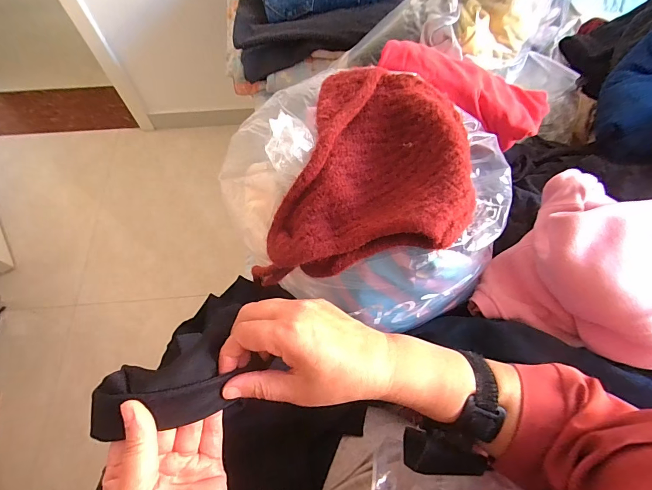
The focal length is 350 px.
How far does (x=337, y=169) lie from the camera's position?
41.8 cm

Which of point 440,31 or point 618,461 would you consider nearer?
point 618,461

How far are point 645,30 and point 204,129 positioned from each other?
147.8 cm

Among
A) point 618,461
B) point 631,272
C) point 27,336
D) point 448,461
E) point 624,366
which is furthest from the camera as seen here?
point 27,336

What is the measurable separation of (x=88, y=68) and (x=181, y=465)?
6.961 feet

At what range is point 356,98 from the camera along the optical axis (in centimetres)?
42.8

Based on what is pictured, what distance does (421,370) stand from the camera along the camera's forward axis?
0.890 ft

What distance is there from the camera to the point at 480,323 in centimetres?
47.4

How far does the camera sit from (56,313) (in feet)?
4.068

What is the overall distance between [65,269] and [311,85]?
1.280 meters

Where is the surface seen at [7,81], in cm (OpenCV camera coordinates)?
(-175.5, -90.3, 191.2)

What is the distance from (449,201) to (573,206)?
0.177 metres

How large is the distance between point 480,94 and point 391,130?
16.1cm

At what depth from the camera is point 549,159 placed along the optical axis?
0.618m

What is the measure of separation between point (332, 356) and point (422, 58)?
0.446 metres

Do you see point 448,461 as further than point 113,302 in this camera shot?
No

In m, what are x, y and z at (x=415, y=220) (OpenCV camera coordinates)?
(0.091, -0.025, 0.353)

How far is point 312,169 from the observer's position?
415mm

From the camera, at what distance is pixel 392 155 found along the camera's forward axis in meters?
0.429

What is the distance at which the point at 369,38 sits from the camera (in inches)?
25.57

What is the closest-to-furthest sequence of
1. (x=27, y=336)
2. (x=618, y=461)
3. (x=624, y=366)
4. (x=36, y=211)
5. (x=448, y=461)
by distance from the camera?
(x=618, y=461), (x=448, y=461), (x=624, y=366), (x=27, y=336), (x=36, y=211)

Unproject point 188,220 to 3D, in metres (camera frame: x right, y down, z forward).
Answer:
(-0.536, -0.095, 1.349)
